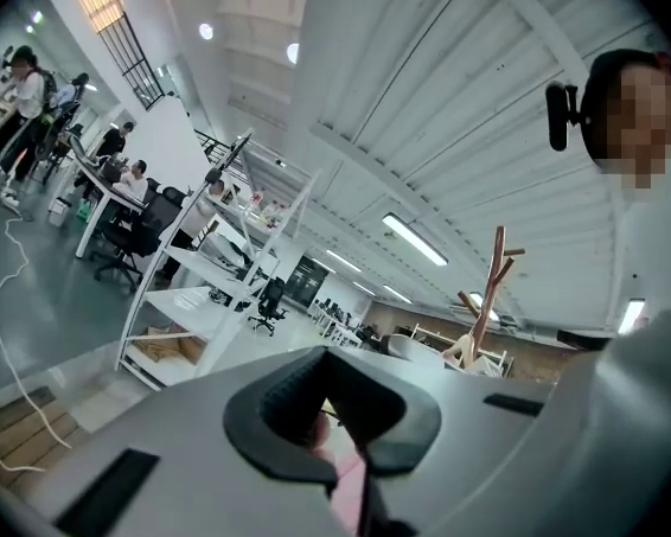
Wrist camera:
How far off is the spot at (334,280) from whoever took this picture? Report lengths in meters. 5.164m.
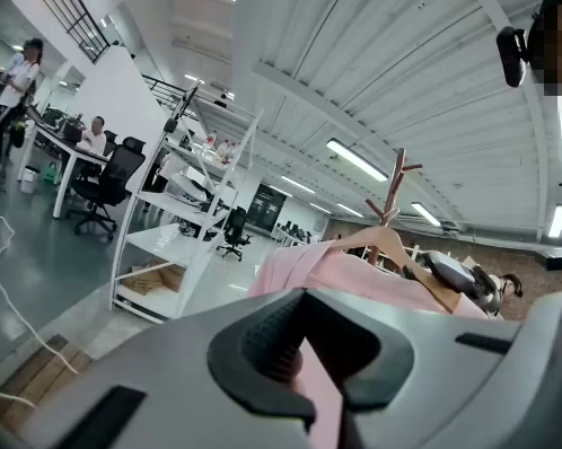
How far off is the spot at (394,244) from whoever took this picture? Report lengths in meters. 0.255m.
